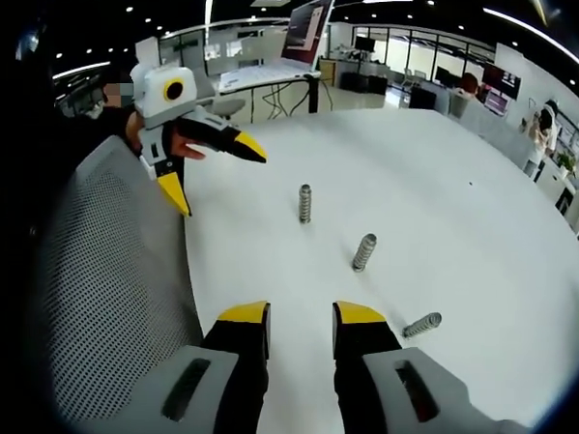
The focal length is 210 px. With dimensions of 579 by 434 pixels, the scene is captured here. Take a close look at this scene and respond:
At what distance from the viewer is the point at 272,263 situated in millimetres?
243

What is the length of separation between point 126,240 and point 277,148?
14.24 inches

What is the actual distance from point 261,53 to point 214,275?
5535mm

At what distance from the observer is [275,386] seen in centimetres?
14.3

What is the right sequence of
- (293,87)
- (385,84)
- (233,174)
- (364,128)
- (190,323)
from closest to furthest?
(190,323) → (233,174) → (364,128) → (293,87) → (385,84)

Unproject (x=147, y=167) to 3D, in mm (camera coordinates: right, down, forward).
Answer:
(-152, -52, 176)

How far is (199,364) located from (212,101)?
2.49 metres

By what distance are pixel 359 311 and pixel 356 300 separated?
0.13 m

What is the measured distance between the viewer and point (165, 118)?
0.20 metres

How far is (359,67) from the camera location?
12.653 ft

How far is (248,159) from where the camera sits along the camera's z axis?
25.0 centimetres

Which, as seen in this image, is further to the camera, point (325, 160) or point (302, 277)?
point (325, 160)

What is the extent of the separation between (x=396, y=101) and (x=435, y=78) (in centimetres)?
146.5

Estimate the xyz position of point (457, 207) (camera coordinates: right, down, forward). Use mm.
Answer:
(326, -18, 298)

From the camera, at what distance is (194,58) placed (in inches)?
139.21

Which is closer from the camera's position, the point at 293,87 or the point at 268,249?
the point at 268,249

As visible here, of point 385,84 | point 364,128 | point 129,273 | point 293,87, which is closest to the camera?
point 129,273

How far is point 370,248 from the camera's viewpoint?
19.9 centimetres

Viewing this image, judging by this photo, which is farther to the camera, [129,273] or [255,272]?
[255,272]

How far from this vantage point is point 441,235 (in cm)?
25.5

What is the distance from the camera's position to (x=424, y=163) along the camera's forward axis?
40.5 cm

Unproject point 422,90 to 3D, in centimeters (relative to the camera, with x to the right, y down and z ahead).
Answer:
(295.6, -282.8, 318.5)

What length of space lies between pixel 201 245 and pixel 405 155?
0.48 m
